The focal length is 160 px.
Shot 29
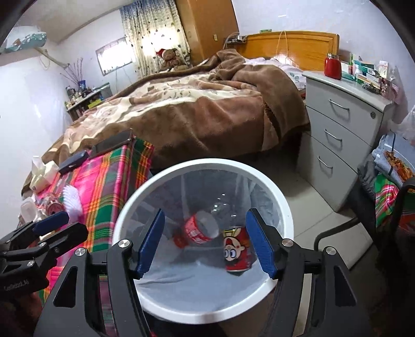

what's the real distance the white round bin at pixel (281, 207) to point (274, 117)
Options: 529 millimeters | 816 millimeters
529 millimeters
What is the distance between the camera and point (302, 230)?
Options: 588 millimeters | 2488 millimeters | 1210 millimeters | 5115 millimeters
588 millimeters
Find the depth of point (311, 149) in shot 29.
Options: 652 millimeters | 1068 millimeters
652 millimeters
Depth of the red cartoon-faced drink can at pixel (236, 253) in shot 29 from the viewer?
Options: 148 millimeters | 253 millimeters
253 millimeters
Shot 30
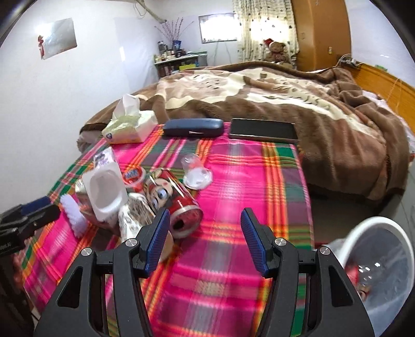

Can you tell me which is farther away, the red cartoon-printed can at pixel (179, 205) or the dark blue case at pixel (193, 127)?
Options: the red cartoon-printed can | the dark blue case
the dark blue case
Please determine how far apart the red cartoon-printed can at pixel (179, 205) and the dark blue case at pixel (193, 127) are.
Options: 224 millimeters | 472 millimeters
224 millimeters
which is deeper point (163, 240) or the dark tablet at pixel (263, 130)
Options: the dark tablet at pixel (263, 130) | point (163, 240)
the dark tablet at pixel (263, 130)
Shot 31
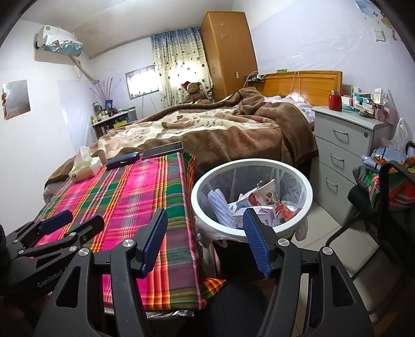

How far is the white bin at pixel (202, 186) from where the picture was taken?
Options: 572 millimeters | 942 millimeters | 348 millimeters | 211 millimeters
348 millimeters
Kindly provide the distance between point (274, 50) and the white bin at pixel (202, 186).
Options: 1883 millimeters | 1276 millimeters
1883 millimeters
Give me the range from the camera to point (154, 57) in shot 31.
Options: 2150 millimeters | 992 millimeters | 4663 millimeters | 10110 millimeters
2150 millimeters
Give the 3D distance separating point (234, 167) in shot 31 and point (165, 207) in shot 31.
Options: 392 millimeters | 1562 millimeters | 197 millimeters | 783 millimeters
197 millimeters
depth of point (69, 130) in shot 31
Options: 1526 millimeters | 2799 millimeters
1526 millimeters
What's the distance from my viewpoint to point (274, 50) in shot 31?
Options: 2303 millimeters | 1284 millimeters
1284 millimeters
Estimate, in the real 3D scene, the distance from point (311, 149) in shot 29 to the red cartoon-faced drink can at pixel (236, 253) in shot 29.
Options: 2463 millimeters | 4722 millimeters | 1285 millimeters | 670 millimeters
670 millimeters
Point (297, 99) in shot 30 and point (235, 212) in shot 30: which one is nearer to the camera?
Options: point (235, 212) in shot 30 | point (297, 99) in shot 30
point (235, 212) in shot 30
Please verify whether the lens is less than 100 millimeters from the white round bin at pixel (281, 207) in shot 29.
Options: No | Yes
No
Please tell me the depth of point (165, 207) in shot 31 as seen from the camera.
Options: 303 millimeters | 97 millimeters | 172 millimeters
303 millimeters
